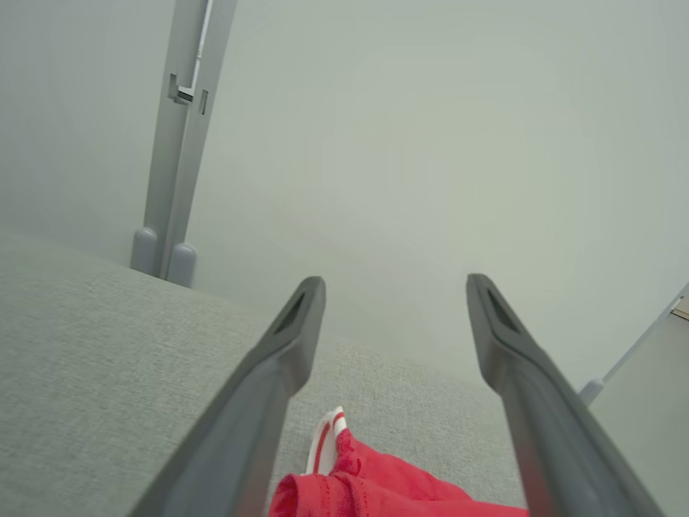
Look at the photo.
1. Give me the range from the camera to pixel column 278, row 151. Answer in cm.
57.6 cm.
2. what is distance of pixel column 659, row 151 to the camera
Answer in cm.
53.2 cm.
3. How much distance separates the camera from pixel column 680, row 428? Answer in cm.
119.9 cm.
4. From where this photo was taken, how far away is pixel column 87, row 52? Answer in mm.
542 mm.
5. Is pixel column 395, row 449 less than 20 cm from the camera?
No.
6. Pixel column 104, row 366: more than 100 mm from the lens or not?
Yes.
